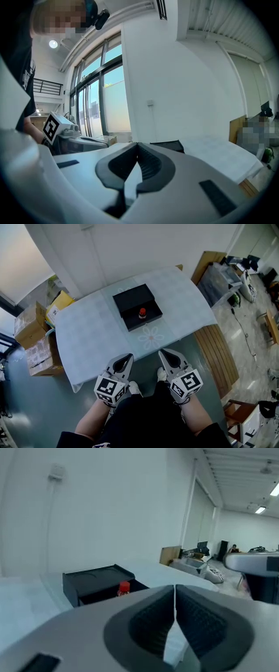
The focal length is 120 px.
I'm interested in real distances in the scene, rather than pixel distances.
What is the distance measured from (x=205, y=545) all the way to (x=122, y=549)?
13.818 feet

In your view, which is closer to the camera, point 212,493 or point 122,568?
point 122,568

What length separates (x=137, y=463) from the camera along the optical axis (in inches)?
35.05

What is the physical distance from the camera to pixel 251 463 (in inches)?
45.27

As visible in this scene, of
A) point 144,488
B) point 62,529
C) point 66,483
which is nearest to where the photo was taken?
point 66,483

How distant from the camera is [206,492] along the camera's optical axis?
282.6cm

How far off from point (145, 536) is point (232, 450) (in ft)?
7.03

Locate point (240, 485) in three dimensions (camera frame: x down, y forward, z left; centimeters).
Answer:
(-195.0, 216.8, -272.2)

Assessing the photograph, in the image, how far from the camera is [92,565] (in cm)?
100.0

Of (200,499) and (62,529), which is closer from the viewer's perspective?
(62,529)

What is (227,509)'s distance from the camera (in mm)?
4005

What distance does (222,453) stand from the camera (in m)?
1.32

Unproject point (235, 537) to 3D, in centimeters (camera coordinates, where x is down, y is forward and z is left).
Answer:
(-73.9, 400.0, -392.3)

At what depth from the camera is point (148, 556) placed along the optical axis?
1503 millimetres

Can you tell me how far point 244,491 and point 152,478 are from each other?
344.2cm

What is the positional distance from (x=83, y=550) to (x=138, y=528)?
57.3cm

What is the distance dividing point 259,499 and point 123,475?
179.82 inches

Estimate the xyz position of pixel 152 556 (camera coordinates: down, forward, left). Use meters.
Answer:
(-0.044, 1.583, -0.167)

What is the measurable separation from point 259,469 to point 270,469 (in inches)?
27.05

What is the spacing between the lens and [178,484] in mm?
1476

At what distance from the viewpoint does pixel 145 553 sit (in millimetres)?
1444

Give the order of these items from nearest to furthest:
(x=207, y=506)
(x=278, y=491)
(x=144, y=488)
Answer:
(x=144, y=488), (x=278, y=491), (x=207, y=506)

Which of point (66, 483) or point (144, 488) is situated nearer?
point (66, 483)
